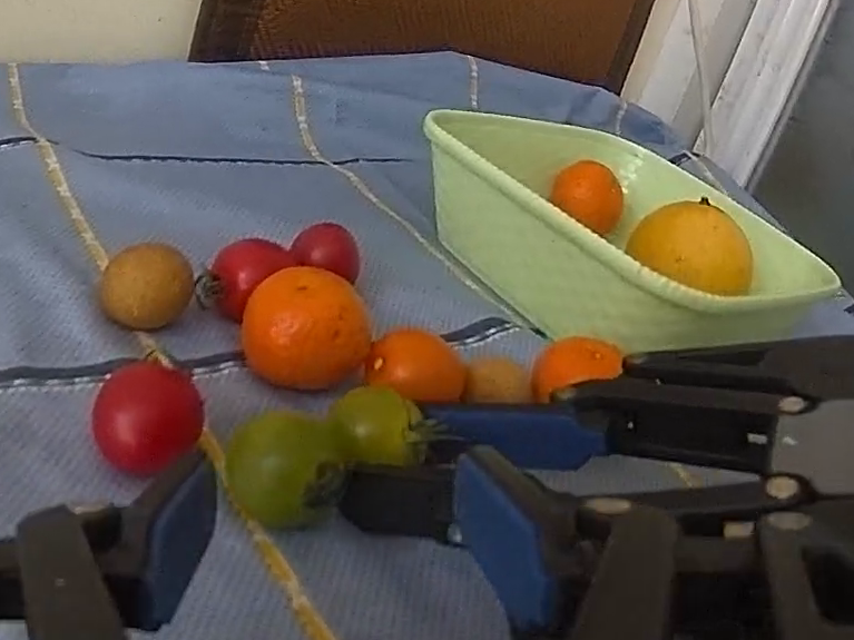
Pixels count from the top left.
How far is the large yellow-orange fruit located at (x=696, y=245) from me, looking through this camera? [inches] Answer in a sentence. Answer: The camera is separated from the large yellow-orange fruit located at (x=696, y=245) by 13.6 inches.
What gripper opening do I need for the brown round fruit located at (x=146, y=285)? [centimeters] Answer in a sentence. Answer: The brown round fruit located at (x=146, y=285) is approximately 2.9 centimeters in width.
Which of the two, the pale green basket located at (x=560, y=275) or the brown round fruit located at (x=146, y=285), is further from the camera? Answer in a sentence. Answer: Comparing the brown round fruit located at (x=146, y=285) and the pale green basket located at (x=560, y=275), the more distant object is the pale green basket.
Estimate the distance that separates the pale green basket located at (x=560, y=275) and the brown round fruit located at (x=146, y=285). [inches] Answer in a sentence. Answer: In the real scene, the pale green basket located at (x=560, y=275) and the brown round fruit located at (x=146, y=285) are separated by 6.2 inches, point to point.
